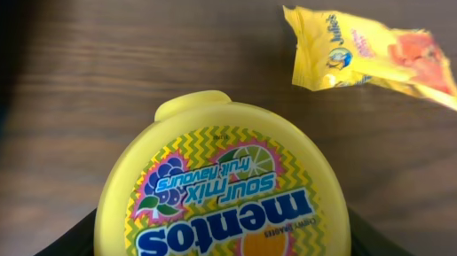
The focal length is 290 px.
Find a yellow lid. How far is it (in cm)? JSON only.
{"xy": [222, 197], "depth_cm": 6.7}
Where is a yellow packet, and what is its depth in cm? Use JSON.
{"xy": [354, 51], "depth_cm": 16.2}
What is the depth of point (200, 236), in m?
0.064
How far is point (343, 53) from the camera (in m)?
0.161
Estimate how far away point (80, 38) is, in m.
0.186
